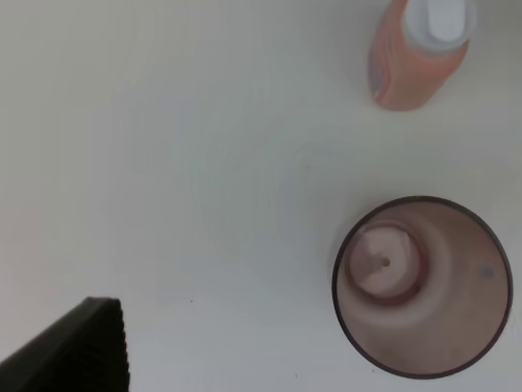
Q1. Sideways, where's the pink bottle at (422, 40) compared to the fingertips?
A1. 1.5 inches to the right to line up with the pink bottle at (422, 40).

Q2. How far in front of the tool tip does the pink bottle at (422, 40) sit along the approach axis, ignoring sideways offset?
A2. 5.3 inches forward.

